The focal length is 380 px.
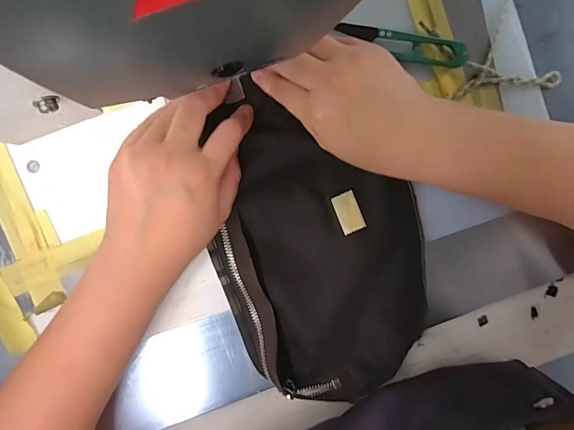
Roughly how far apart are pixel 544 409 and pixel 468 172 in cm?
14.9

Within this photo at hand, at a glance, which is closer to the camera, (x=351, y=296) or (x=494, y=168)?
(x=494, y=168)

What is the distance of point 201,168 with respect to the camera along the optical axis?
24.2 centimetres

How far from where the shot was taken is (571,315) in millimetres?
327

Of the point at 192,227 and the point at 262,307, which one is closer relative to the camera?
the point at 192,227

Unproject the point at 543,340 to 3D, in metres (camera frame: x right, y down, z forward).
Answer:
(0.220, 0.108, 0.329)

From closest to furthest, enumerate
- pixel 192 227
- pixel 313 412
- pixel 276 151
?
pixel 192 227
pixel 276 151
pixel 313 412

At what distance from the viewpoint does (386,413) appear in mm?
266

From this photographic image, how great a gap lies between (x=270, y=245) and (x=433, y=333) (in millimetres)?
163

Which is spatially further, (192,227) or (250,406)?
(250,406)

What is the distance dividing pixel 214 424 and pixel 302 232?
177mm

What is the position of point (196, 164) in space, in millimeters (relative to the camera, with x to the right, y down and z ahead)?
(-57, -31, 241)

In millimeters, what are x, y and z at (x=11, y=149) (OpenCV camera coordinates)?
(-204, -49, 285)

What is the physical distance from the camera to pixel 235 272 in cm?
29.0

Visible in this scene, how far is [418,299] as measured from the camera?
1.004 ft

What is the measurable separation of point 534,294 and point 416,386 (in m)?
0.146

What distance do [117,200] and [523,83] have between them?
1.019 ft

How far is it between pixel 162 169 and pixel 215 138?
0.041 m

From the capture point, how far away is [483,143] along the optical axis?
0.252 m

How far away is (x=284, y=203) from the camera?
291mm

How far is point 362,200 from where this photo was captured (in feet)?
0.965

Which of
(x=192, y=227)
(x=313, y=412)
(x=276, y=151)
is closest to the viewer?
(x=192, y=227)

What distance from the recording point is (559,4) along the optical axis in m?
0.303
